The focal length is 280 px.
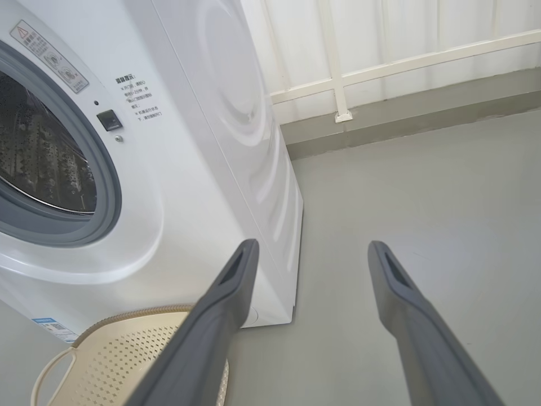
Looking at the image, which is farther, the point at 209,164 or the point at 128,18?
the point at 209,164

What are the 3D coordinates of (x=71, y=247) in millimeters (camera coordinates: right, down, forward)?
(-336, 75, 500)

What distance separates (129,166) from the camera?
0.38 m

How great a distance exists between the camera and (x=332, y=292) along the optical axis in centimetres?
56.7

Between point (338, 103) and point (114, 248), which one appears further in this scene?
point (338, 103)

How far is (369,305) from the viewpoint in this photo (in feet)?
1.67

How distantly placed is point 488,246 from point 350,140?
62.9 centimetres

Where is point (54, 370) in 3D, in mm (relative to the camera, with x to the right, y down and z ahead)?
(-380, 296, 513)

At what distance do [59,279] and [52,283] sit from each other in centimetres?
1.8

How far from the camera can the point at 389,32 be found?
0.92m

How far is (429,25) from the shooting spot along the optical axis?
2.899 feet

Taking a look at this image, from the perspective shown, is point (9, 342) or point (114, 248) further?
point (9, 342)

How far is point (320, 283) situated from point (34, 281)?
0.55 metres

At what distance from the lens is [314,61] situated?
999 mm

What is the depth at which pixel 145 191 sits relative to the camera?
397mm

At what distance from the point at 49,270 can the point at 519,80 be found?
150.0 cm

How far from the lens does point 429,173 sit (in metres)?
0.77

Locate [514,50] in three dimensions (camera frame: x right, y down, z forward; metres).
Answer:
(0.928, -0.587, 0.916)

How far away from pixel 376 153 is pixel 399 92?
0.32m

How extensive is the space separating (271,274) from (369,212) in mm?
377

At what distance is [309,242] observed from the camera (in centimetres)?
71.6

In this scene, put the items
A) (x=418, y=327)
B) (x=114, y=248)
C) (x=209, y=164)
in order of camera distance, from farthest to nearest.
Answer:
(x=114, y=248)
(x=209, y=164)
(x=418, y=327)

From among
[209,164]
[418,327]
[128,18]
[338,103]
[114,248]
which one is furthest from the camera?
[338,103]
